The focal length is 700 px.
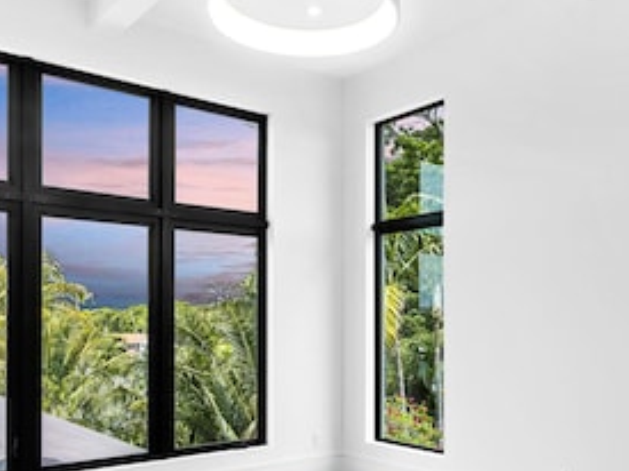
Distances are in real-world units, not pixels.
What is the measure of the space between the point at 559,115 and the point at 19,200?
3246 mm

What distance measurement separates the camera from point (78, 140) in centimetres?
463

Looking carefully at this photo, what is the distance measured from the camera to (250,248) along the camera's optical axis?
5.35 metres

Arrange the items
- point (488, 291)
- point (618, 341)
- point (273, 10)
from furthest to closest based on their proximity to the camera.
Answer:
point (488, 291), point (618, 341), point (273, 10)

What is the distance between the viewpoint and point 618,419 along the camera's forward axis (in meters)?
3.69

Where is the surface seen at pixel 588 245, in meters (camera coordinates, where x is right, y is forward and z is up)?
(1.58, 3.98, -0.07)

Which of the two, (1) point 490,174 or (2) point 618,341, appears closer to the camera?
(2) point 618,341

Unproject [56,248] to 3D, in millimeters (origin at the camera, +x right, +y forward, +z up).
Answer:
(-1591, 4422, -98)

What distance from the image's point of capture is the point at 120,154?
4.78 meters

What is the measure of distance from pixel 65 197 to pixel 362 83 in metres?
2.50

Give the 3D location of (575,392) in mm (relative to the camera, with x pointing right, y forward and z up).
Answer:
(1519, 3925, -915)

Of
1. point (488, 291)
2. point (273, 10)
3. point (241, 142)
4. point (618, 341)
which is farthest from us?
point (241, 142)

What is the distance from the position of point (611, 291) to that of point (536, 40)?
1.63 metres

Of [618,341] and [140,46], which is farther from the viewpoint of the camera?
[140,46]

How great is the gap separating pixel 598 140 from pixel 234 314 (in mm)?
2754

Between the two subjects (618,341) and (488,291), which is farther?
(488,291)

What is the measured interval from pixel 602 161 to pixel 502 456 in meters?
1.90

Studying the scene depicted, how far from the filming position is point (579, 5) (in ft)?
13.7

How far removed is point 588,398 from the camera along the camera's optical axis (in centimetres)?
385

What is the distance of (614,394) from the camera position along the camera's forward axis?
3728 mm

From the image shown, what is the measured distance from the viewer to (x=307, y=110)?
223 inches

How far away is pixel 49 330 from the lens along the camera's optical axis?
170 inches

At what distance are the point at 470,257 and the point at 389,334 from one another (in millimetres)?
1084
